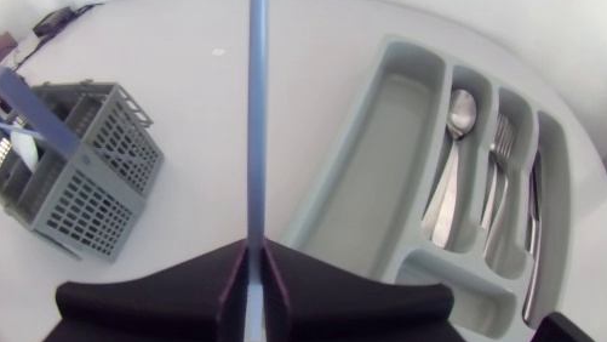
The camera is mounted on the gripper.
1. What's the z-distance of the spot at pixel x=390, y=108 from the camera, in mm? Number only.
317
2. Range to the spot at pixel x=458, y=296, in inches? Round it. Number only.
8
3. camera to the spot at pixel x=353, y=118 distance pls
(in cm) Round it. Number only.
25
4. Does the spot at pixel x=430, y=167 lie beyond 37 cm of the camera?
No.
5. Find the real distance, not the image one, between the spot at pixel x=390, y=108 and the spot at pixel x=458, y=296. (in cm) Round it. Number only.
22
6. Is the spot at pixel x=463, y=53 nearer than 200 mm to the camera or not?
No.
